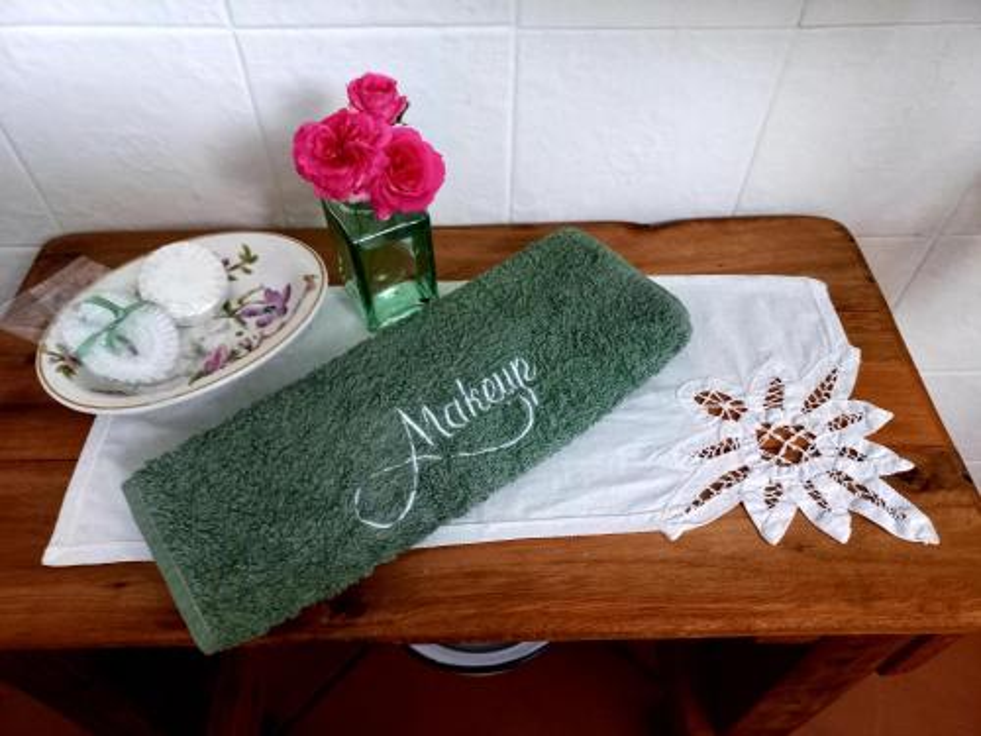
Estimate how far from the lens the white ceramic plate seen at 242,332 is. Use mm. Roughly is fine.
Along the camera's viewing axis, the white ceramic plate seen at 242,332 is 480mm out.
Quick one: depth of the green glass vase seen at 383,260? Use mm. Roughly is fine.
The green glass vase seen at 383,260 is at a depth of 489mm.
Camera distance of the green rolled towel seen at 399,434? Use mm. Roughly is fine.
Along the camera's viewing axis, the green rolled towel seen at 399,434 is 420mm out.
